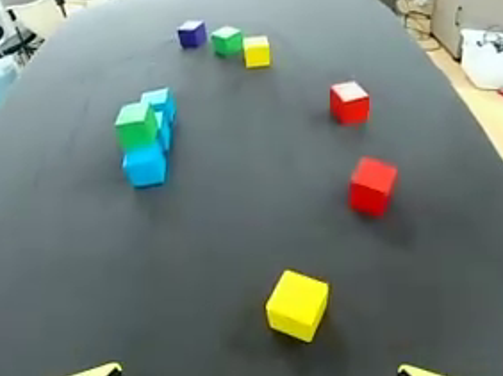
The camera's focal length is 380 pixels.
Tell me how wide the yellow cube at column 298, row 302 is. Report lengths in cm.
3.3

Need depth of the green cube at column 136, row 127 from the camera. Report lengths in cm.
30.7

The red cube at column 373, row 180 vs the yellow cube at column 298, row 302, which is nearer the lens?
yellow cube

